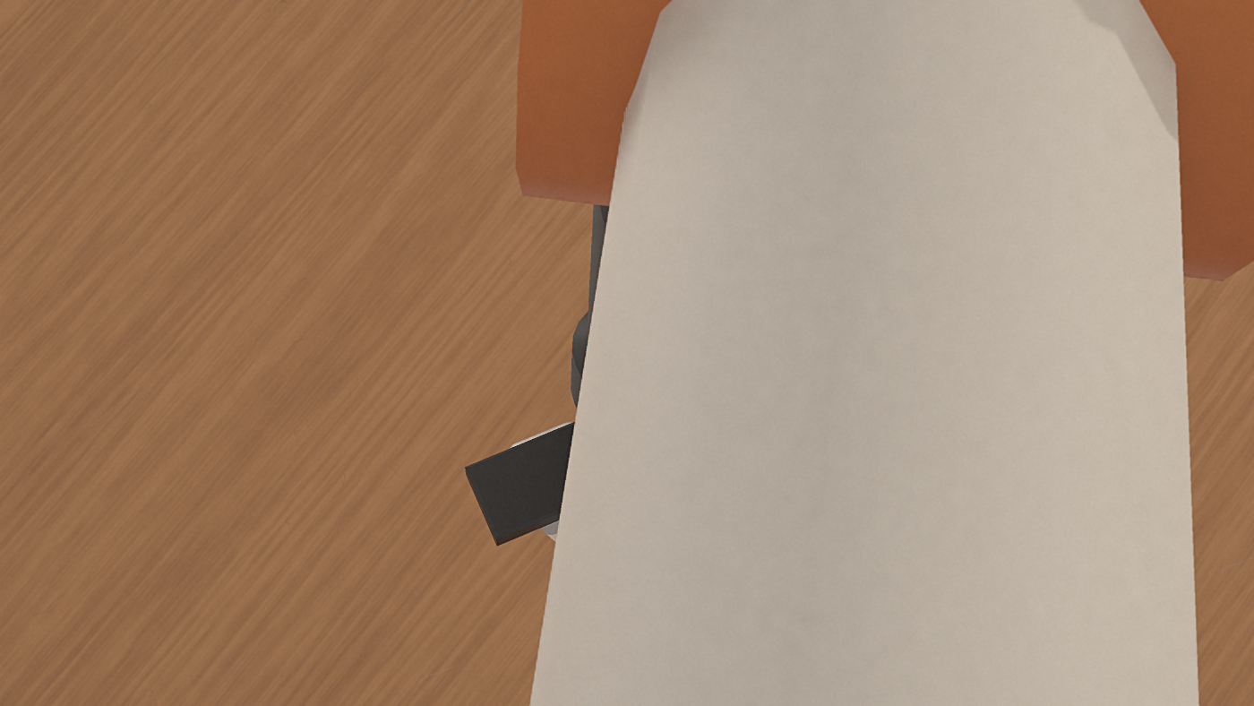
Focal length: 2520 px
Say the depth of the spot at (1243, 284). 1.616 meters.
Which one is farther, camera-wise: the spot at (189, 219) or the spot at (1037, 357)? The spot at (189, 219).
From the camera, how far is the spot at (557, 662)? 0.194 meters.
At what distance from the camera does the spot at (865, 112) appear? 0.210 meters.
